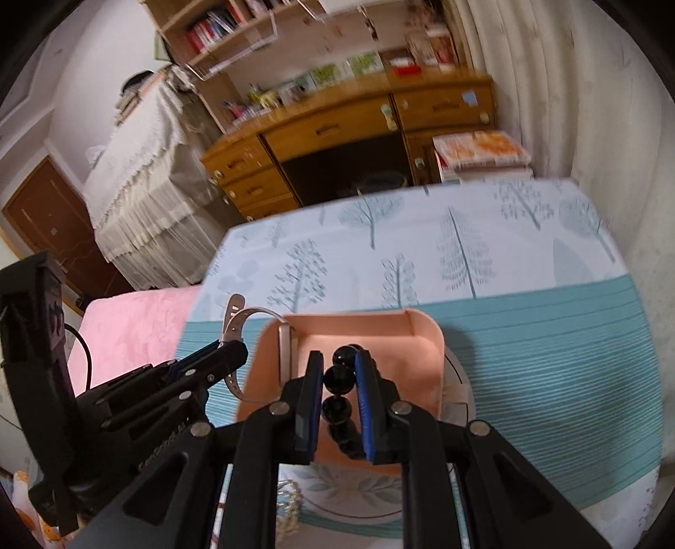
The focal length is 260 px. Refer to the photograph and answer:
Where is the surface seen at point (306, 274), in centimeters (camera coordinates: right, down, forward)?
(-4.3, -2.1, 34.3)

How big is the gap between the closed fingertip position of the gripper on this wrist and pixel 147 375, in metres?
0.132

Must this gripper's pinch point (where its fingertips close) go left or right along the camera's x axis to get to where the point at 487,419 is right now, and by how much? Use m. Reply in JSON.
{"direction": "right", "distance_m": 0.124}

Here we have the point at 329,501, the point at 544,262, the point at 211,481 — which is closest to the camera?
the point at 211,481

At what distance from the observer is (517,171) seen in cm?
49.2

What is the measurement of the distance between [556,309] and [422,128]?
763mm

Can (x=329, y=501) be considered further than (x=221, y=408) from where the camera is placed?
No

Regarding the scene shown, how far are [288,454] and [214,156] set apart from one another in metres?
1.168

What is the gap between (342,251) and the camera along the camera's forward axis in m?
0.343

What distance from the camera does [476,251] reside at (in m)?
0.268

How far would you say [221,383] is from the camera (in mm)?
292

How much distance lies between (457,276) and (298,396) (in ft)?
0.763

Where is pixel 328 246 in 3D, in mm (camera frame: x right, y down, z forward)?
(-15, -62, 359)

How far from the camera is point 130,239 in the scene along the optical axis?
1.288 meters

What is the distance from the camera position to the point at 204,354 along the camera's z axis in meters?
0.156

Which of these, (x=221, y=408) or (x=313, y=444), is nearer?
(x=313, y=444)

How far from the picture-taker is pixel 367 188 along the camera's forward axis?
3.759 feet

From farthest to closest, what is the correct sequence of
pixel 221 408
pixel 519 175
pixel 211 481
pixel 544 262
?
pixel 519 175 → pixel 221 408 → pixel 544 262 → pixel 211 481

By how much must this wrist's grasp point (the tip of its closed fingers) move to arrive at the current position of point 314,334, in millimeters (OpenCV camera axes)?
(-27, 10, 144)

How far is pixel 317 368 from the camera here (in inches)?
4.04

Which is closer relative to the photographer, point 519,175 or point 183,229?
point 519,175

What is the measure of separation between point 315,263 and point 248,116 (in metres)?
1.138

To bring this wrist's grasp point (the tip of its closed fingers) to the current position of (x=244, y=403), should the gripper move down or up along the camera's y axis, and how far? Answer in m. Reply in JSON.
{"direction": "down", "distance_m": 0.068}

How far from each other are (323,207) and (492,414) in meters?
0.381

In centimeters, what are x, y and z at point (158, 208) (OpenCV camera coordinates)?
(-94.1, -42.8, 105.7)

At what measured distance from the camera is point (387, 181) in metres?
1.117

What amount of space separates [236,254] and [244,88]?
4.089ft
